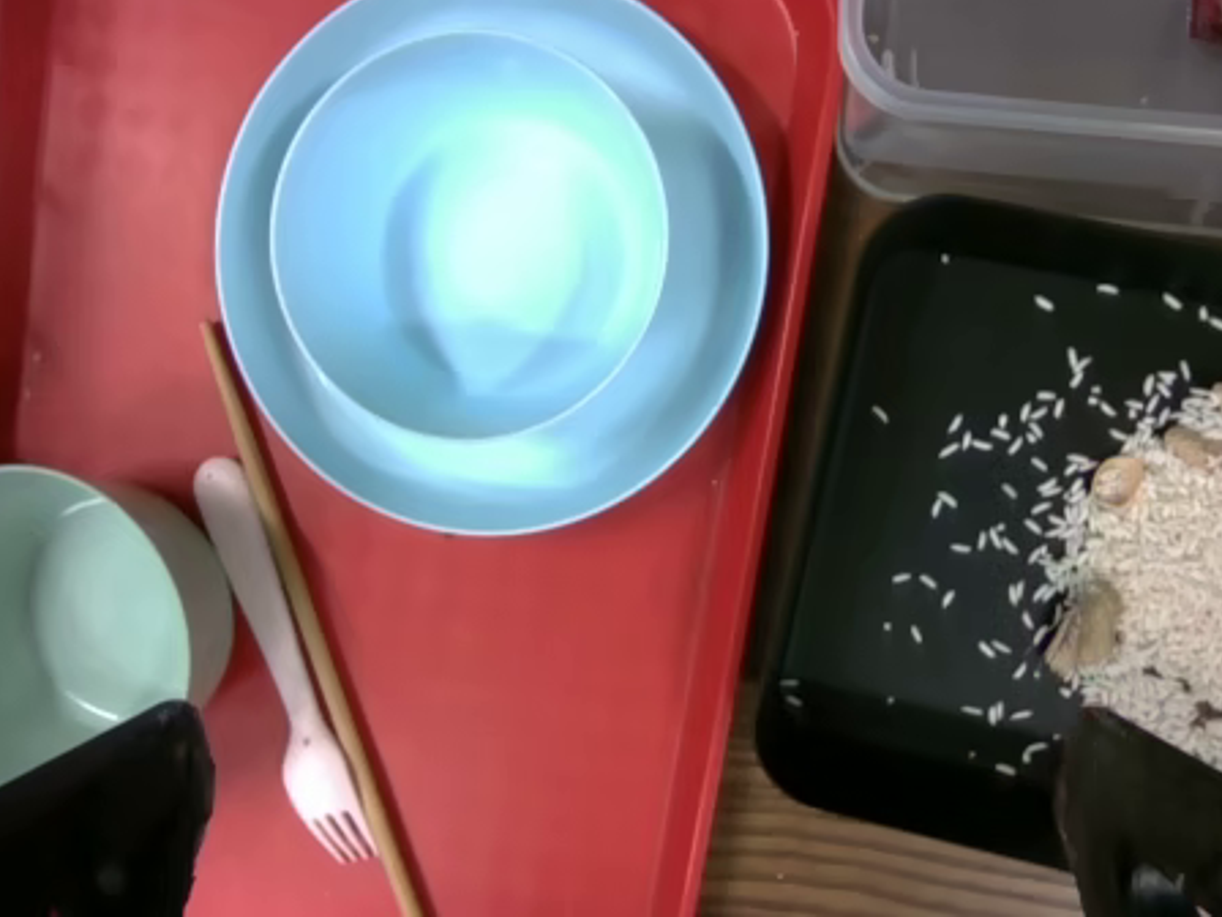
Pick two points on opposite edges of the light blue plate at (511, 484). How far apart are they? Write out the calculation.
Physical size ≈ 18.3 cm
Edges: (219, 246), (765, 246)
Size in pixels = 765 - 219 = 546 px
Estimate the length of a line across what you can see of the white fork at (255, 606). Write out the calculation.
Physical size ≈ 15.6 cm
Edges: (204, 462), (347, 860)
Size in pixels = sqrt((347 - 204)^2 + (860 - 462)^2) = 423 px
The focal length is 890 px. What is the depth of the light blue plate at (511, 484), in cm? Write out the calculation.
Distance from the camera = focal length * physical size / size in pixels = 890 * 18.3 / 546 = 29.8 cm
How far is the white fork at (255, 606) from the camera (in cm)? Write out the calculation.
Distance from the camera = focal length * physical size / size in pixels = 890 * 15.6 / 423 = 32.8 cm
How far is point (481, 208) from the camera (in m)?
0.30
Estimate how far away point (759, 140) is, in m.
0.29
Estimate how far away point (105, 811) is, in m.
0.08
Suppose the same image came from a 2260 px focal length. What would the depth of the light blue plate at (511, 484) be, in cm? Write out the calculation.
Distance from the camera = focal length * physical size / size in pixels = 2260 * 18.3 / 546 = 75.7 cm
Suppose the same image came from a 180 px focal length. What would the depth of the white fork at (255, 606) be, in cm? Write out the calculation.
Distance from the camera = focal length * physical size / size in pixels = 180 * 15.6 / 423 = 6.6 cm
